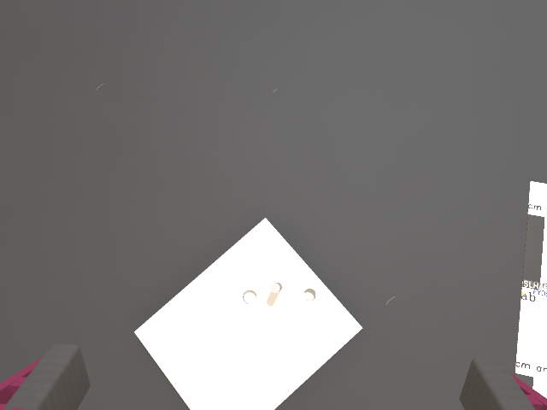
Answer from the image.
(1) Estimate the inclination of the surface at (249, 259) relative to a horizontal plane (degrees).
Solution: 0
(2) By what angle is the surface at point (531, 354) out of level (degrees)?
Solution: 0
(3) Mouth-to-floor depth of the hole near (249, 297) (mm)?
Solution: 4
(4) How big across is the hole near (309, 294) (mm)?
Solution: 8
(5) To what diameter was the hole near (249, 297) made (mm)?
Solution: 9
